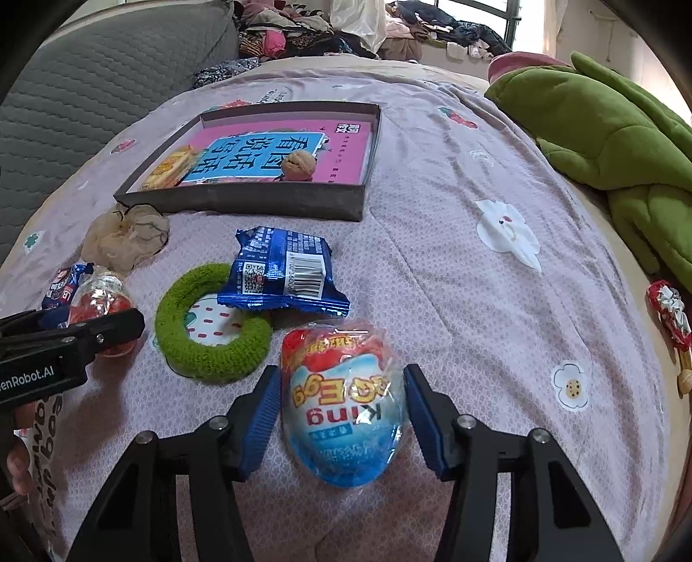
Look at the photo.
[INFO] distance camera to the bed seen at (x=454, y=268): 18 centimeters
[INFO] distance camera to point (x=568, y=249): 19 centimeters
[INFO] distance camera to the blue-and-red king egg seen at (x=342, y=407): 8 centimeters
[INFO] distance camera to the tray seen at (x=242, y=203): 21 centimeters
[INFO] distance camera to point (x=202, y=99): 46 centimeters
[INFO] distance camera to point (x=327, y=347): 10 centimeters
